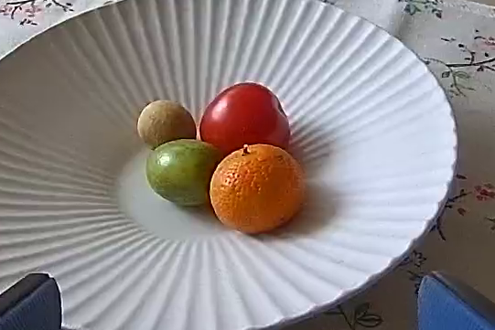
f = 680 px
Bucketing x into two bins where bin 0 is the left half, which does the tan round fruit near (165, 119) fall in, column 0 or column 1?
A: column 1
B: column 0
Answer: B: column 0
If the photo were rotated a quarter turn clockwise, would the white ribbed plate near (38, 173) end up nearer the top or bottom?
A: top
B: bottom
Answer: A: top
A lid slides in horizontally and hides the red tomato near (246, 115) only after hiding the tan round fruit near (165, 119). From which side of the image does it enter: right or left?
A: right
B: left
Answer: B: left
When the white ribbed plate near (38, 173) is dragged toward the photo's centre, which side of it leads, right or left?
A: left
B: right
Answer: B: right
